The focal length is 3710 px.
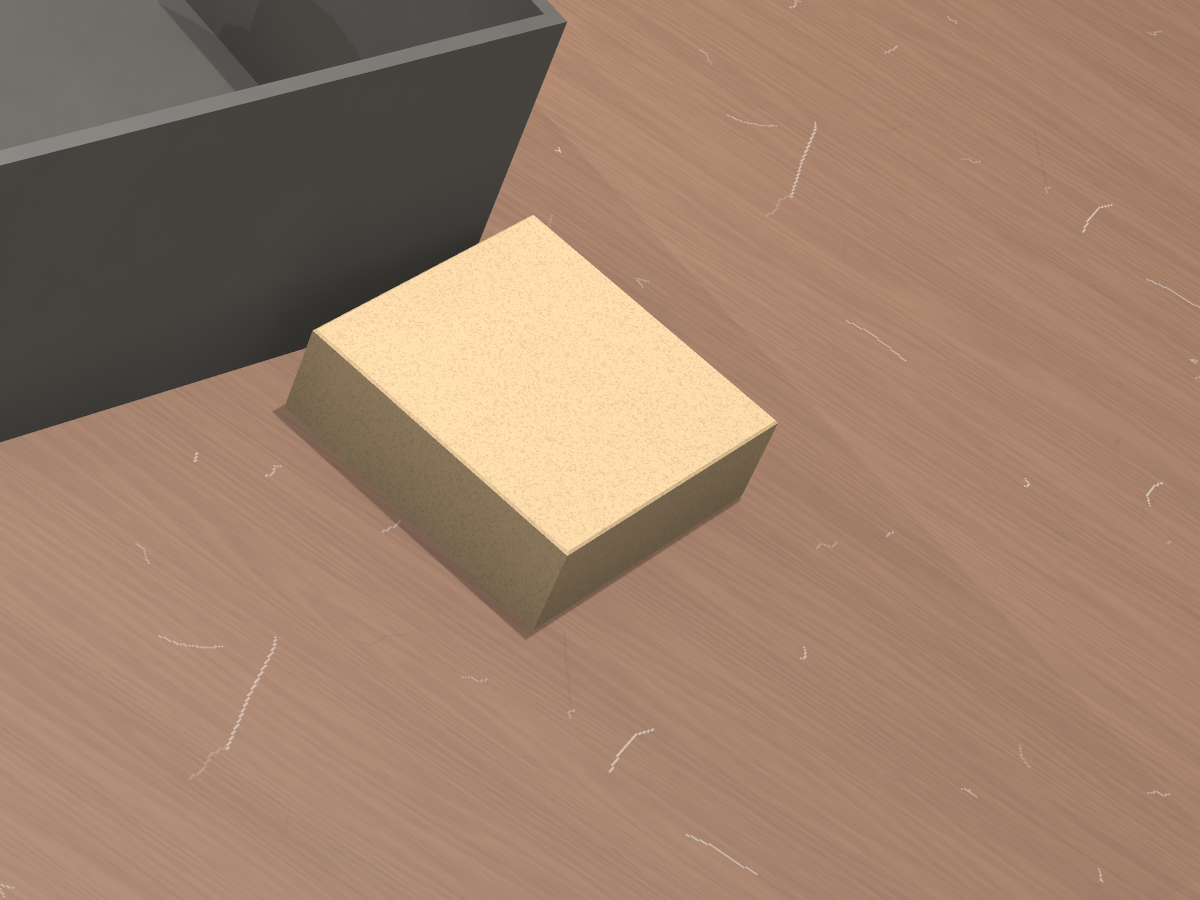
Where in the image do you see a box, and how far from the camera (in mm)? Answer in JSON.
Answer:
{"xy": [529, 418], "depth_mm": 1125}

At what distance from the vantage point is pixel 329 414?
1.13m

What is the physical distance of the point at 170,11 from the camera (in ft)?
4.13

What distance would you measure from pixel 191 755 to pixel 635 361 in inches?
8.21

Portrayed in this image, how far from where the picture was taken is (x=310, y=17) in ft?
3.99

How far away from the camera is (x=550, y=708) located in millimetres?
1092

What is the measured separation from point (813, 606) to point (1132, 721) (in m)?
0.11

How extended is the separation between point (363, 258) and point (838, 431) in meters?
0.18

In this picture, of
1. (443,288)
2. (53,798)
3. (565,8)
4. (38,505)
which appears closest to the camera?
(53,798)

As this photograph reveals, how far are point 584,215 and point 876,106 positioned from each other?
152mm

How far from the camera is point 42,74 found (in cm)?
121.5

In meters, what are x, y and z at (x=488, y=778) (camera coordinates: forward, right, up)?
(1.065, -0.032, -0.094)

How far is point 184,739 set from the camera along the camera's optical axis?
3.410 feet

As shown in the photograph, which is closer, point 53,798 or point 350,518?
point 53,798

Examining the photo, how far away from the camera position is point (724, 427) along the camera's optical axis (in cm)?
115.0

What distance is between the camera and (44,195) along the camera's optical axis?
102.2 centimetres

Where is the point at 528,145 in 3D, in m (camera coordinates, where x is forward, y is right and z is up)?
(1.275, -0.025, 0.105)

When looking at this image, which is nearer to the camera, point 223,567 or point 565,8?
point 223,567
